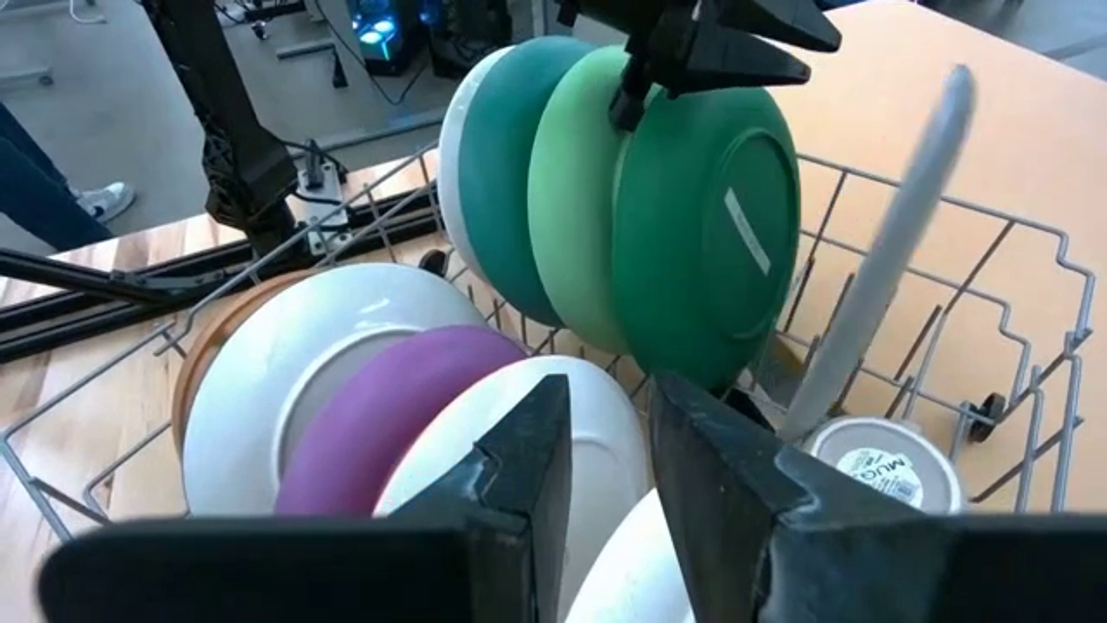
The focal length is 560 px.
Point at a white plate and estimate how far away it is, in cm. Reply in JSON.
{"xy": [351, 310], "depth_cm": 32.8}
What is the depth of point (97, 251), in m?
0.735
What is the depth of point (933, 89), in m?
0.839
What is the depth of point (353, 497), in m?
0.258
